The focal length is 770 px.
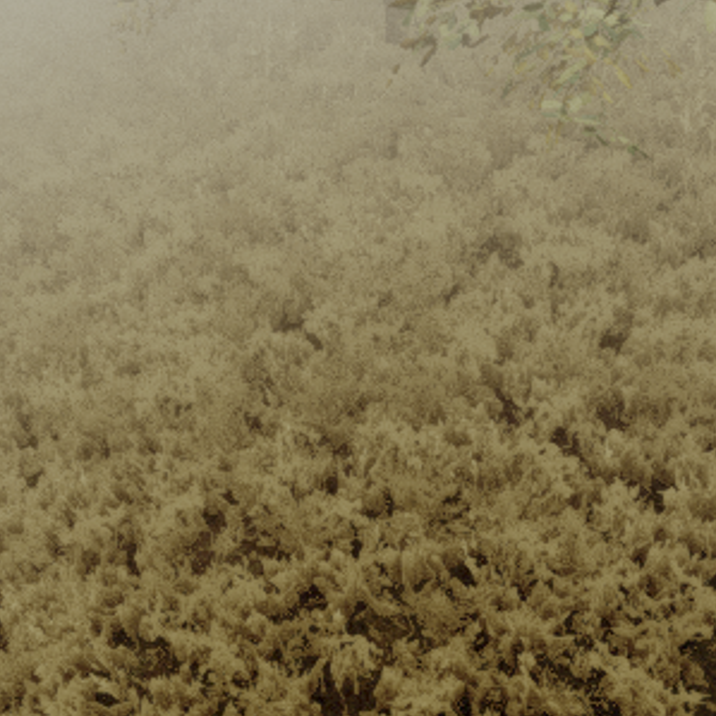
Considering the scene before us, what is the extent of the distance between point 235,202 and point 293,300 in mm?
1601

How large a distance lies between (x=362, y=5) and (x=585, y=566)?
34.9ft

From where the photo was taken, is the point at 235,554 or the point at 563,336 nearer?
the point at 235,554

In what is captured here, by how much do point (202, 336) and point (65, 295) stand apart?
179 cm

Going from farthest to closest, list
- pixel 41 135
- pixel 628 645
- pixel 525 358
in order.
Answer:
pixel 41 135 > pixel 525 358 > pixel 628 645

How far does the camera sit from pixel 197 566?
239 inches

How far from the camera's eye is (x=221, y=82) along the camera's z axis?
39.1 feet

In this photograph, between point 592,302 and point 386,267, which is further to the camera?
point 386,267

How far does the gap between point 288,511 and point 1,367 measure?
13.8 feet

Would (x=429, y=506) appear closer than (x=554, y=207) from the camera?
Yes

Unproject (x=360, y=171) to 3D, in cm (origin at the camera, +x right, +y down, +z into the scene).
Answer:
(-3, -227, 929)

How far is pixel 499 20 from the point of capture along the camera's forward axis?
40.8 feet

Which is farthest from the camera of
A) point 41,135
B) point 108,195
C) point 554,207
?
point 41,135

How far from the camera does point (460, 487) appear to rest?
6.31 metres

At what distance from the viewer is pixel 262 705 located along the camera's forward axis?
480 centimetres

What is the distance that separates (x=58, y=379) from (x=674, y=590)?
17.4 ft

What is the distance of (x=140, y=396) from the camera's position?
6820mm

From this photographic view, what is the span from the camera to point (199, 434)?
6414 mm

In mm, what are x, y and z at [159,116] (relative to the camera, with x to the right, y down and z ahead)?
(-3021, -3647, 11089)

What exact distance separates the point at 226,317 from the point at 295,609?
9.83 ft

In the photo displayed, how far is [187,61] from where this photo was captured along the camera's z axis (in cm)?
1244

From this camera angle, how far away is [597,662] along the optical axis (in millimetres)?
4765

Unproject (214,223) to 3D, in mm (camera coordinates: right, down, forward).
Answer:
(-1659, -1525, 8474)
